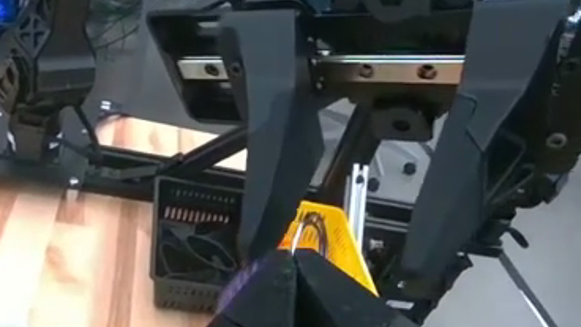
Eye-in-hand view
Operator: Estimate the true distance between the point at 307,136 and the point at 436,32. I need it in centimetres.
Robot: It comes to 5.4 centimetres.
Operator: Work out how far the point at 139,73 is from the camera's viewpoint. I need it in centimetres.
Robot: Estimated at 270.8 centimetres.
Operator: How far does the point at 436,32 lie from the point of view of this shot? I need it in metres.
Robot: Roughly 0.172 metres.
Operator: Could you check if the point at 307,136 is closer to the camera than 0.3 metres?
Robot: yes
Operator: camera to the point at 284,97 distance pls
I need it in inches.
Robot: Somewhere near 6.2 inches.
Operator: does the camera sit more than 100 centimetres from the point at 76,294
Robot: no
